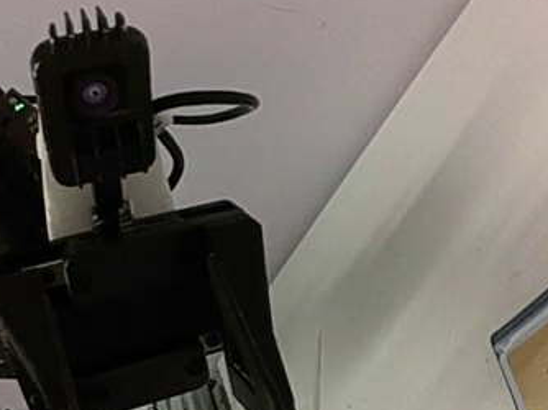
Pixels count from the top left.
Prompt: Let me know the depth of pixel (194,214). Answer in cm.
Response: 22.2

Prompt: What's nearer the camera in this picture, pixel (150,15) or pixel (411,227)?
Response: pixel (411,227)

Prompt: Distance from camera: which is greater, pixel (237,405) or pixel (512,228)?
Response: pixel (237,405)

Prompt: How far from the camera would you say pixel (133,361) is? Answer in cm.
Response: 20.1

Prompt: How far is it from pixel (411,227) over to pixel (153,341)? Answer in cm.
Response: 28.9

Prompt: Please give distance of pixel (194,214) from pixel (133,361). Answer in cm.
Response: 6.2

